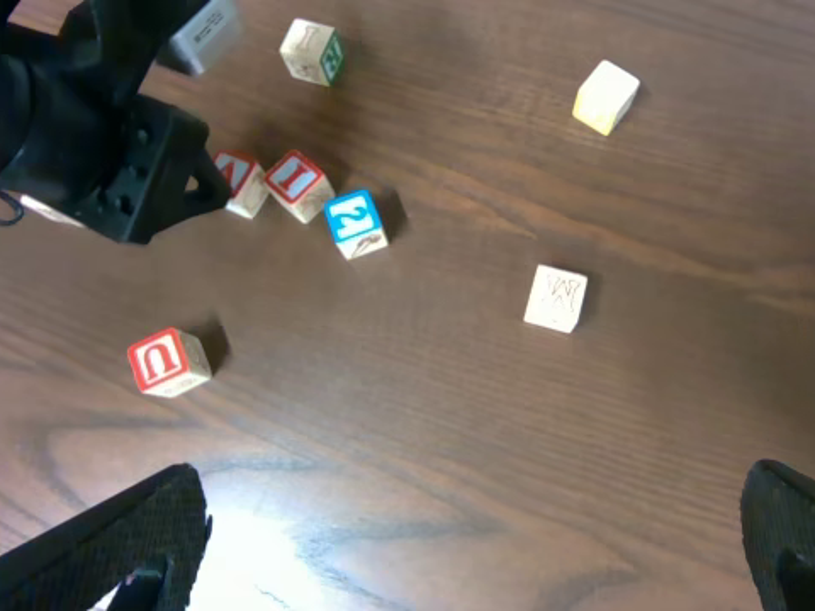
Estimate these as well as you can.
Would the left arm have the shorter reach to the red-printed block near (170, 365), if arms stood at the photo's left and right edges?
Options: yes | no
yes

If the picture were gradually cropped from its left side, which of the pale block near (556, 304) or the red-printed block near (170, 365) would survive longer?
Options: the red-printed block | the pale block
the pale block

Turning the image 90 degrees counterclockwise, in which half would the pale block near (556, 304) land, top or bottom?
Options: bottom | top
top

